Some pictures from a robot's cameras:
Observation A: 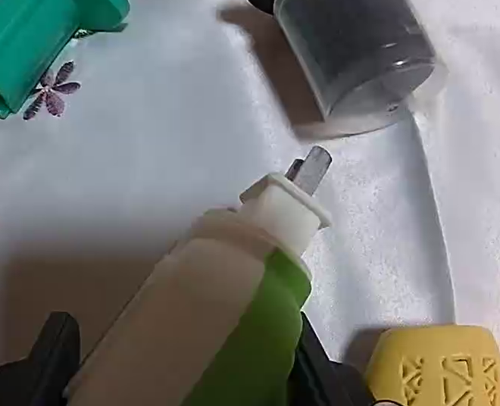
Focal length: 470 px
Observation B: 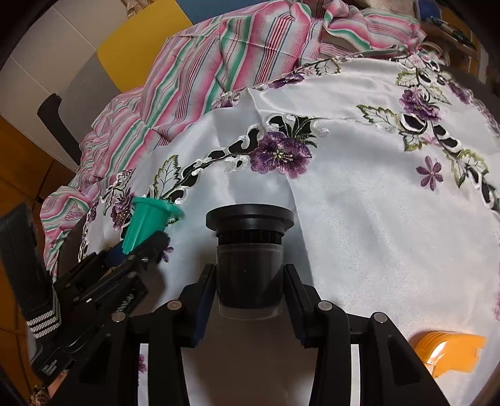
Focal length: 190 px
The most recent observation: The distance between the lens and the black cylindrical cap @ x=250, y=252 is 10 centimeters.
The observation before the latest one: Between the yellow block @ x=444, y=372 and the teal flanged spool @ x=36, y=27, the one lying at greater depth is the teal flanged spool.
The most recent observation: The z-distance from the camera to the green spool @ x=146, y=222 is 16 centimeters.
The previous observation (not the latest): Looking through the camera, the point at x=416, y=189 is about 14 centimeters away.
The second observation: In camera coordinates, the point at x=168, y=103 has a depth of 39 centimeters.
